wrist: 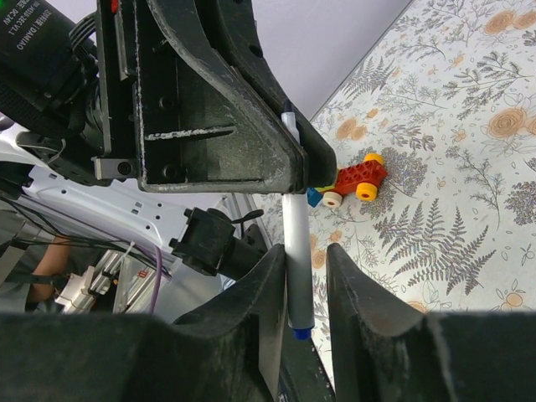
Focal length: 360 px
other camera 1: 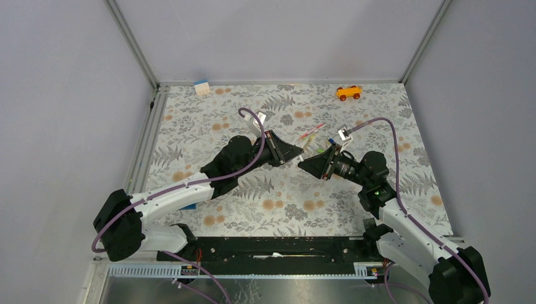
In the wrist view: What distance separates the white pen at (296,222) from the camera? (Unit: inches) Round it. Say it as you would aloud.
five inches
